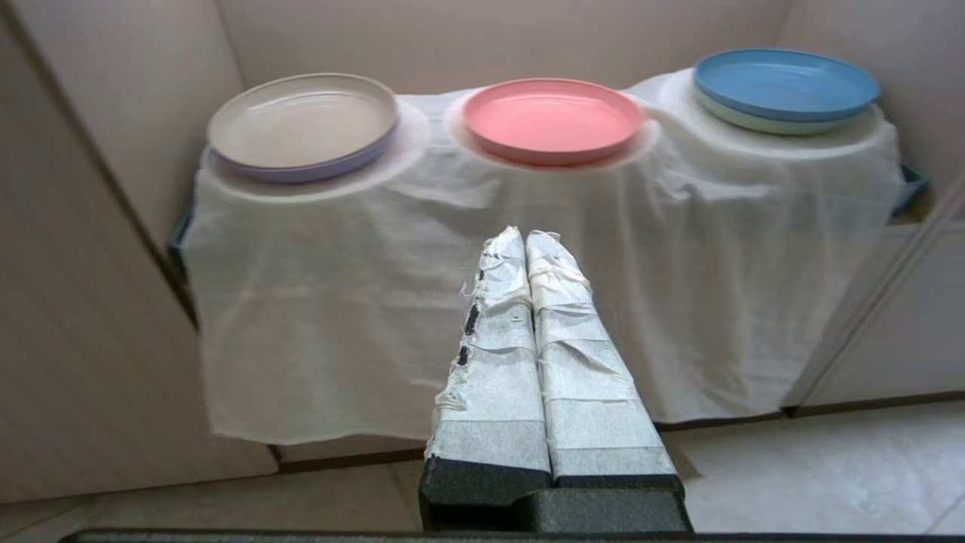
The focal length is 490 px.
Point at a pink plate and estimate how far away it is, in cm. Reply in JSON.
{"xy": [544, 121], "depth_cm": 56.1}
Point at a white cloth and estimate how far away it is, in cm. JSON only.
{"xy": [718, 227], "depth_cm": 51.1}
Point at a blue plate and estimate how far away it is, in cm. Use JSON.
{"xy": [779, 84], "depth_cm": 60.6}
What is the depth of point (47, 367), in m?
0.51
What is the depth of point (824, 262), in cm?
54.4
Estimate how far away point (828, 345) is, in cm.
67.5
